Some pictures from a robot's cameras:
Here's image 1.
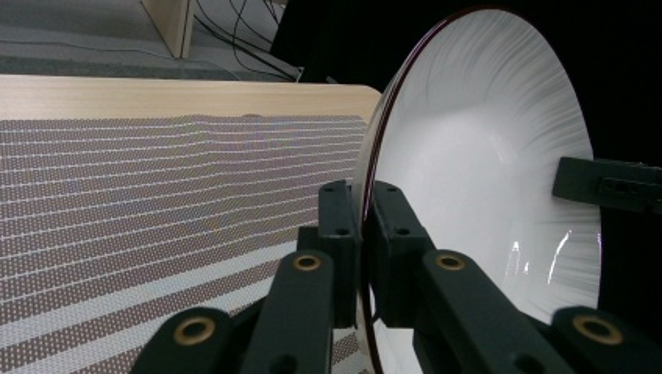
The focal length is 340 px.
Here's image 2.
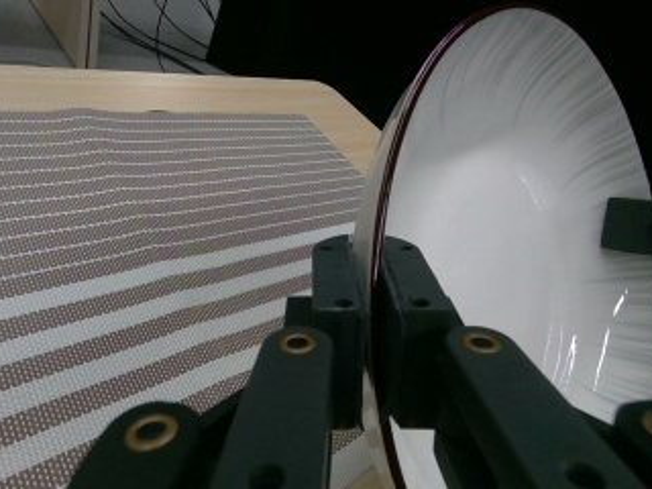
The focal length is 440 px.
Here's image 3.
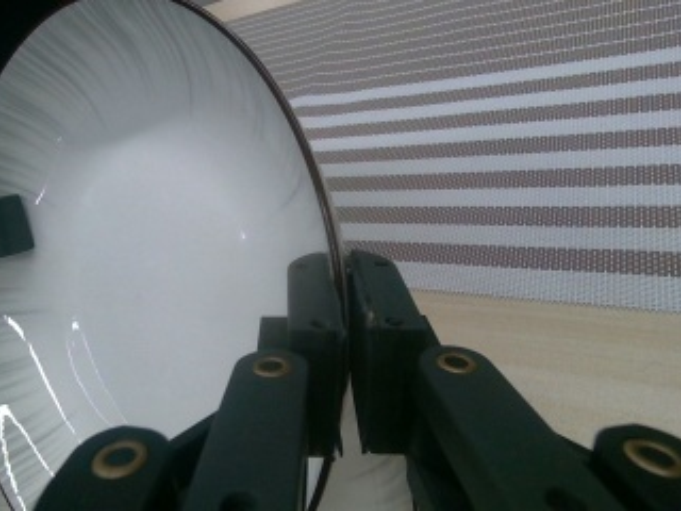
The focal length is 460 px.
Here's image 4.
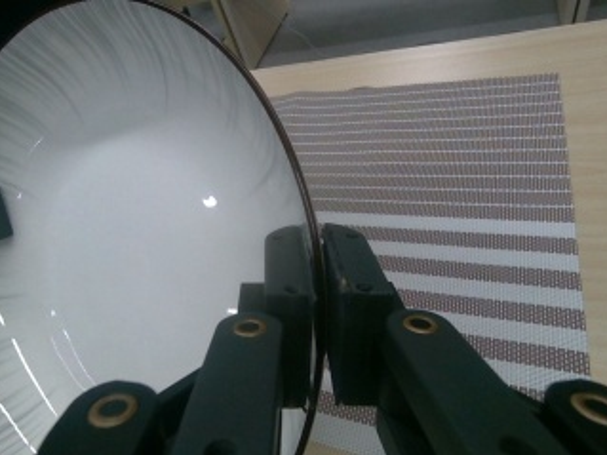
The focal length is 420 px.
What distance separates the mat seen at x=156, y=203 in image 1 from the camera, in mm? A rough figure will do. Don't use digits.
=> two hundred thirty-nine millimetres
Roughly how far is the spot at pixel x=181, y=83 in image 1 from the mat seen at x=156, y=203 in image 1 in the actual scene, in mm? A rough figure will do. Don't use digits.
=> one hundred sixty-two millimetres
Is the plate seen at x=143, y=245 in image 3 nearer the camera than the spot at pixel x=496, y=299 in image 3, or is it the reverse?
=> the plate seen at x=143, y=245 in image 3
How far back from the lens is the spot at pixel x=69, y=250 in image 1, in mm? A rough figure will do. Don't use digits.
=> one hundred ninety-five millimetres
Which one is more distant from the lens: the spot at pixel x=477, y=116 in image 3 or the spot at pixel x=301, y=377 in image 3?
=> the spot at pixel x=477, y=116 in image 3
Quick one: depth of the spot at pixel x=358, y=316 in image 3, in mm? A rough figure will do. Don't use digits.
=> eighty-five millimetres
